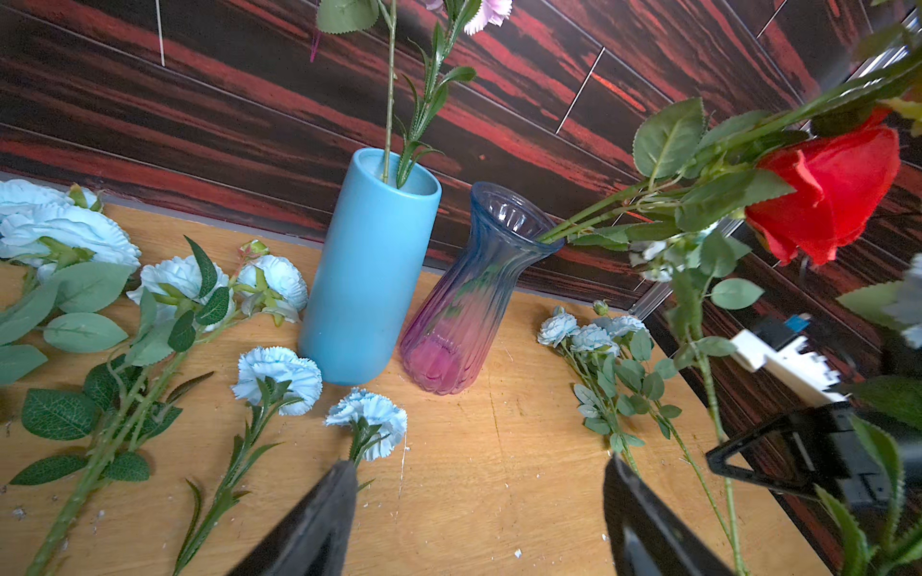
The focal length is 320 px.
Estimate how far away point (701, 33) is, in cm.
44.0
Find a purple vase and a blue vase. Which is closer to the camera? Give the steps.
Purple vase: pixel (446, 341), depth: about 34.2 cm
Blue vase: pixel (376, 243), depth: about 25.0 cm
Comparison: 25.0 < 34.2
Closer to the camera: blue vase
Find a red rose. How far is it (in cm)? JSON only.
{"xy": [840, 173], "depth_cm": 15.4}
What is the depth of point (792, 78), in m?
0.529
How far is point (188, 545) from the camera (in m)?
0.210
